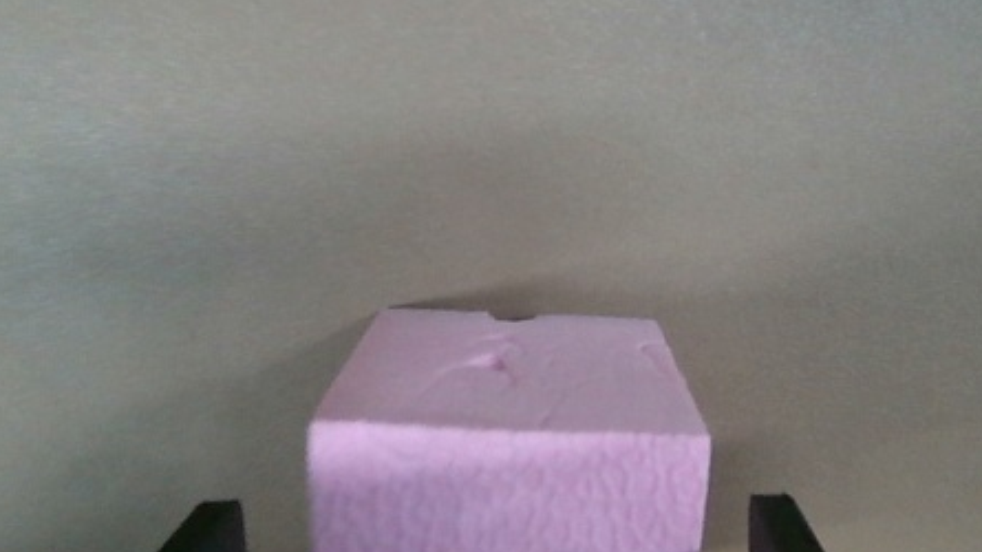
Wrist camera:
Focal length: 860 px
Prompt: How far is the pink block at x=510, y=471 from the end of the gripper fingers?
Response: 42 mm

